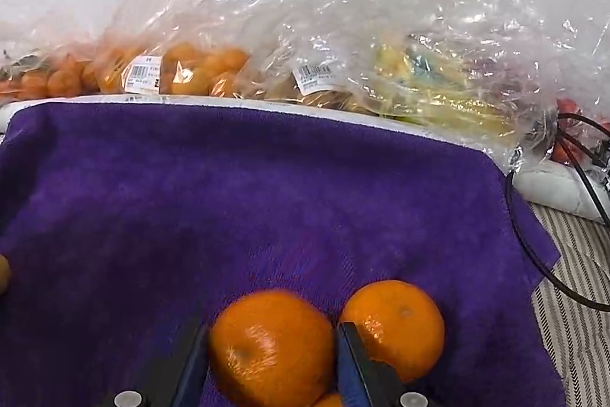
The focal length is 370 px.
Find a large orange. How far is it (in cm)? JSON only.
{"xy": [269, 344], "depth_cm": 10.1}
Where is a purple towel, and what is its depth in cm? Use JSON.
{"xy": [130, 221], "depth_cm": 20.3}
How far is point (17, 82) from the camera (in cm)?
31.2
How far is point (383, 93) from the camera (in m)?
0.220
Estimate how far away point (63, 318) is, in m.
0.158
